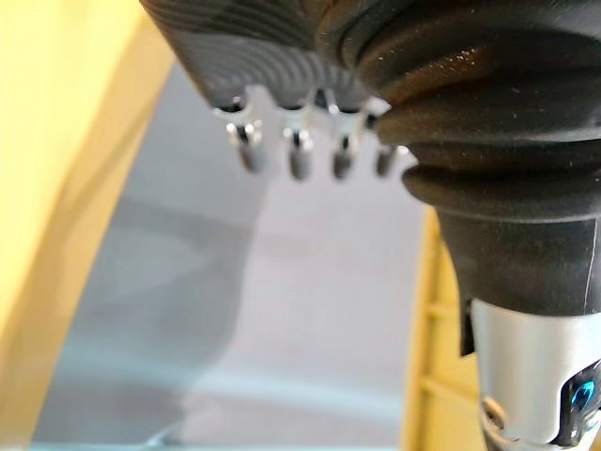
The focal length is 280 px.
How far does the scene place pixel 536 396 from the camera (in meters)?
0.09

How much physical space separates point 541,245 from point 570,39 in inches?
1.85

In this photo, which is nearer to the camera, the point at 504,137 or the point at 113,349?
the point at 504,137

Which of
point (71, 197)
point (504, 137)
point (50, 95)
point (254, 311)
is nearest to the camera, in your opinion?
point (504, 137)

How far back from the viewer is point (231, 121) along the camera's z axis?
127 mm

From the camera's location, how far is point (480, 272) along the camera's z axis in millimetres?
88

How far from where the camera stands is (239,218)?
0.78 m

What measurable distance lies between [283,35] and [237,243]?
2.381ft

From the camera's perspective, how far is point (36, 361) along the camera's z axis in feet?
1.09

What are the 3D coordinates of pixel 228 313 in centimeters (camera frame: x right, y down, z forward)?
(-21.3, 20.5, 74.7)

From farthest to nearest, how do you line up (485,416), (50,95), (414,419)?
1. (414,419)
2. (50,95)
3. (485,416)

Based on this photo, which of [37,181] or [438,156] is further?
[37,181]

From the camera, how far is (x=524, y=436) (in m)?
0.10

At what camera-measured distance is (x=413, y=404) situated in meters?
0.57

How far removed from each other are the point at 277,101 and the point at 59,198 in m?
0.30

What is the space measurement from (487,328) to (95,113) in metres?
0.39

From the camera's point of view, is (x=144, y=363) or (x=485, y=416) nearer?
(x=485, y=416)

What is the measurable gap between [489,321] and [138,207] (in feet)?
2.50

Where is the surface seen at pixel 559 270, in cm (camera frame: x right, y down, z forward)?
(6.5, 0.9, 7.5)

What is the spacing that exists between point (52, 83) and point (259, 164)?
198mm

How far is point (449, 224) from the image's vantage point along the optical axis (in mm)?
88

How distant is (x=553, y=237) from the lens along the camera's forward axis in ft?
0.23

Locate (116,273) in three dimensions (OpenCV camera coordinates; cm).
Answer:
(-44.5, 9.0, 65.9)
